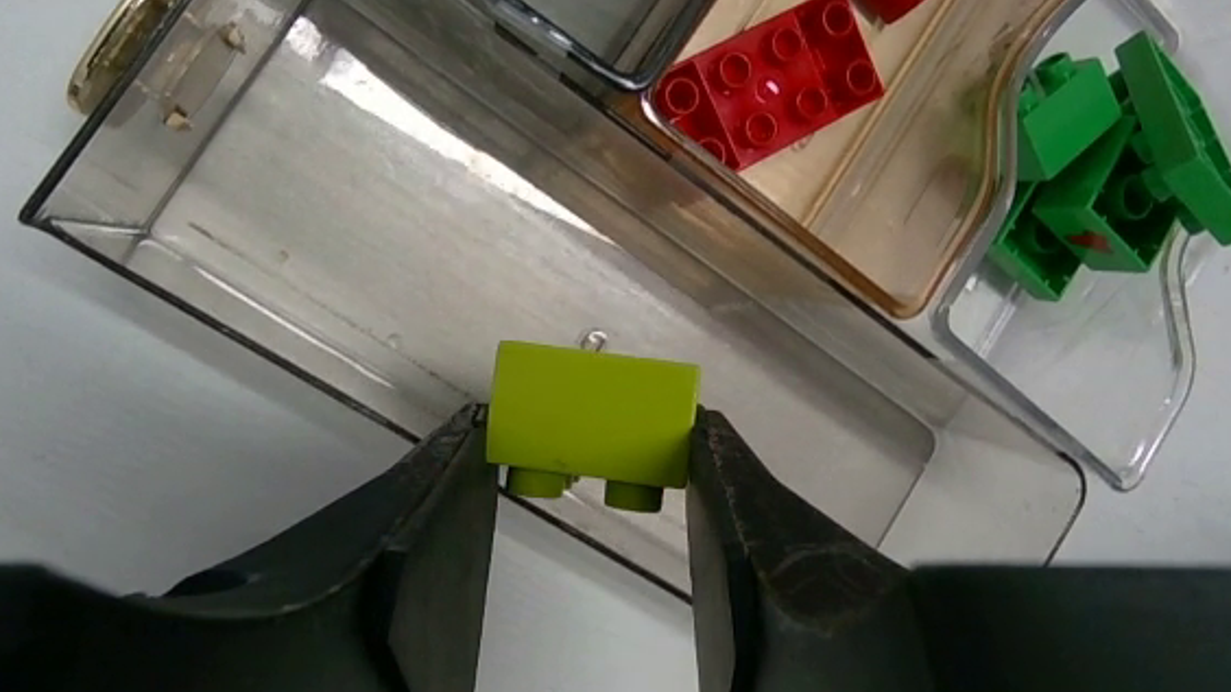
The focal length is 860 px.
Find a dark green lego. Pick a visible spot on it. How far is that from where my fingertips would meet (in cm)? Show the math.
Where the fingertips would meet: pixel (592, 428), depth ~ 14.9 cm
Dark green lego: pixel (1068, 105), depth ~ 22.9 cm
Ahead = object depth - fingertip depth = 22.9 - 14.9 = 8.0 cm
Right of the fingertips ~ 12.5 cm
Down from the fingertips ~ -7.8 cm
Total distance = sqrt(ahead**2 + right**2 + down**2) = sqrt(8.0**2 + 12.5**2 + (-7.8)**2) = 16.8 cm
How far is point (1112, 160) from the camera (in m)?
0.229
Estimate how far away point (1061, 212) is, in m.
0.237
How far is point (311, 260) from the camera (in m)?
0.215
